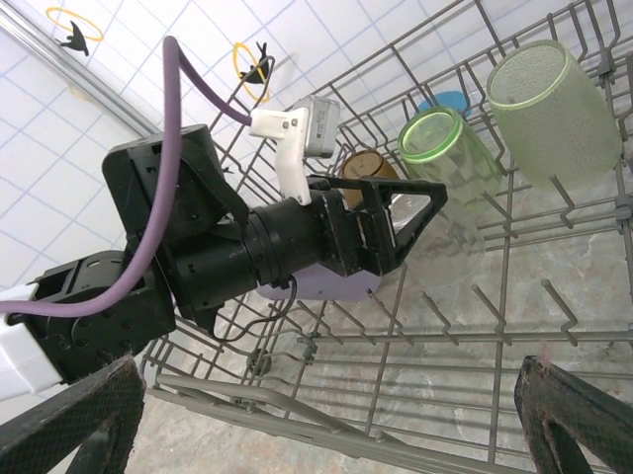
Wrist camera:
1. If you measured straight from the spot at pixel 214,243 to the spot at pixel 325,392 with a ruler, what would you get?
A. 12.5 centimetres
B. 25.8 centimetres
B
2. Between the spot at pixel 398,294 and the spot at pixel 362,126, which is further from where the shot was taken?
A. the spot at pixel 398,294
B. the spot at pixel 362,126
B
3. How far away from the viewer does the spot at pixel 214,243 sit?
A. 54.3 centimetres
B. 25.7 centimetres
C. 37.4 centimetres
B
